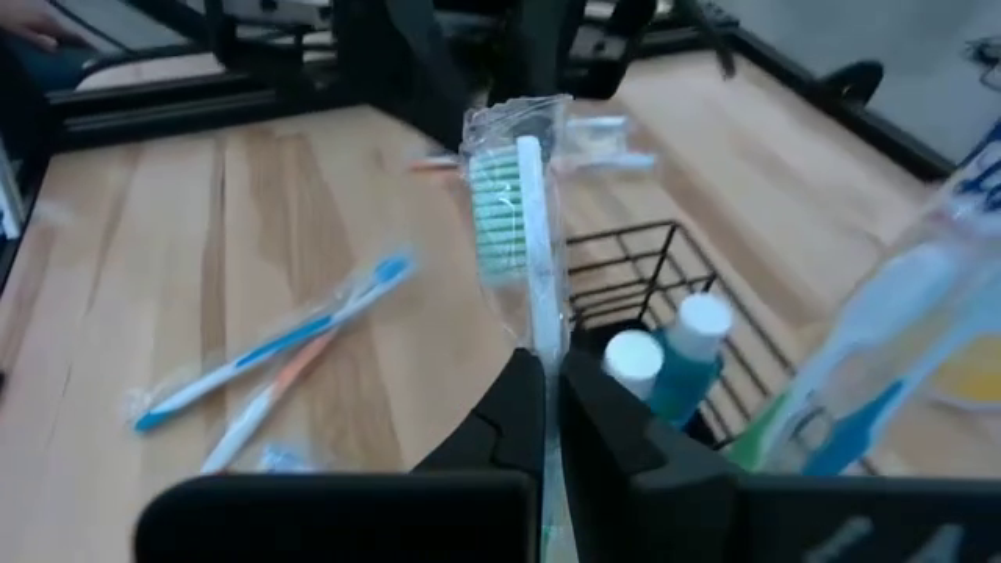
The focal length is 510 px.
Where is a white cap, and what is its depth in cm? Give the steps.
Position in the image: (634, 352)
Opposite edges: (612, 340), (656, 376)
Apparent size = √((656 − 612)² + (376 − 340)²) = 57 px
Physical size ≈ 2.2 cm
Distance = focal length × physical size ÷ apparent size = 510 × 2.2 ÷ 57 = 19.7 cm
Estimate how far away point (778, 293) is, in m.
0.36
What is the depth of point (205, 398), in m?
0.30
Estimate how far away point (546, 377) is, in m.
0.09
